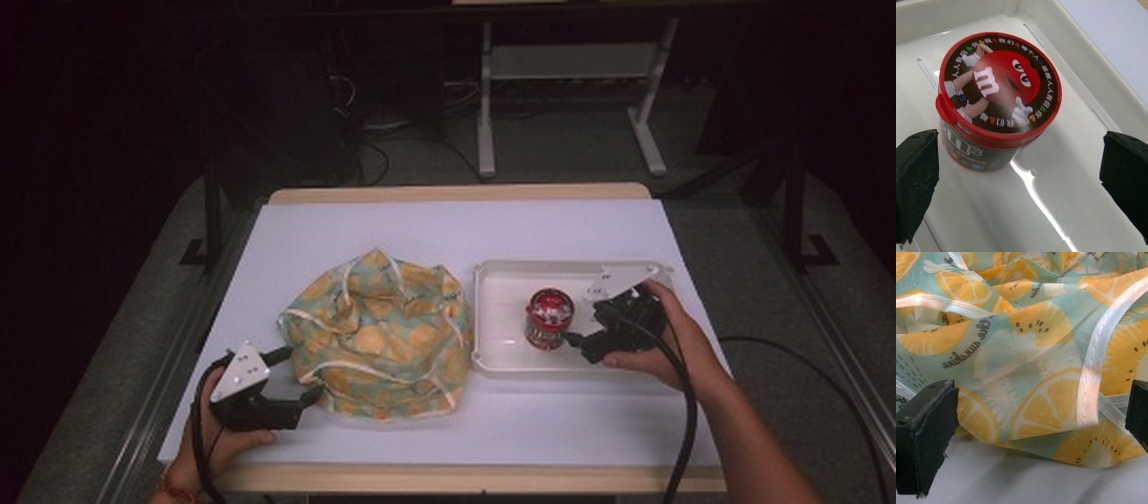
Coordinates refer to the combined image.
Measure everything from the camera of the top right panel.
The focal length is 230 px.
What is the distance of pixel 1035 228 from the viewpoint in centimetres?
16.8

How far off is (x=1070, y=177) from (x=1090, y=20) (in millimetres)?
206

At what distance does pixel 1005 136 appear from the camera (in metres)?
0.11

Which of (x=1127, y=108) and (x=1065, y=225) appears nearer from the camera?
(x=1065, y=225)

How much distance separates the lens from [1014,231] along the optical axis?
16.2cm

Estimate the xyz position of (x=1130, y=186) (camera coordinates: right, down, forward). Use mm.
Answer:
(38, 21, 84)

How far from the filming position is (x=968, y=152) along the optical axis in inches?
5.12

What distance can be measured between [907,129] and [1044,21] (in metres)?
0.17

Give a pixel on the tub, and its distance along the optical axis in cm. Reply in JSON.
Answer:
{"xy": [998, 99], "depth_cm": 11.0}

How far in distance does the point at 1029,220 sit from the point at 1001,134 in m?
0.09

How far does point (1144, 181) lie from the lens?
78 millimetres

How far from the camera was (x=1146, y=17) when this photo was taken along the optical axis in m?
0.34

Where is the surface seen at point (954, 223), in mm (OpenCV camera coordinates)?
(-46, 66, 151)

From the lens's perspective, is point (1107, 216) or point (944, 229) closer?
point (944, 229)

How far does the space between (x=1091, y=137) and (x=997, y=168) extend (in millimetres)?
96

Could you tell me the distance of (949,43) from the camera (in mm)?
207

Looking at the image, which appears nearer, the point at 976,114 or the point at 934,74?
the point at 976,114

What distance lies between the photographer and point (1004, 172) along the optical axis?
176 mm
